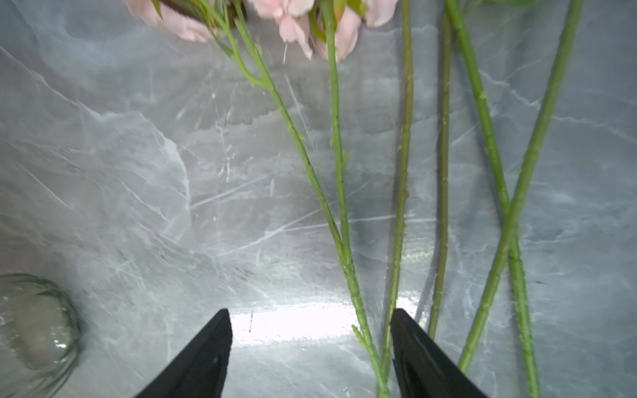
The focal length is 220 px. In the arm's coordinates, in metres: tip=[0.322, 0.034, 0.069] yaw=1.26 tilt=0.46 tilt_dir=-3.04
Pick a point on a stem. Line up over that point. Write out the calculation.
Stem: at (445, 24)
Going straight down, the gripper lands at: (324, 267)
Gap right in the picture ~ 0.071 m
Gap up in the picture ~ 0.141 m
Picture right, in the arm's axes = (cos(yaw), sin(yaw)) = (cos(1.26), sin(1.26)) = (0.306, 0.952)
Picture up, in the arm's axes = (-sin(yaw), cos(yaw)) = (-0.952, 0.306)
Move = gap right * picture right + gap up * picture up = 0.071 * (0.306, 0.952) + 0.141 * (-0.952, 0.306) = (-0.113, 0.111) m
New position = tip + move = (0.322, 0.034) + (-0.113, 0.111) = (0.209, 0.145) m
Distance to move = sqrt((-0.113)**2 + 0.111**2) = 0.158 m
Already lined up (within 0.02 m)? 0.158 >= 0.02, so no
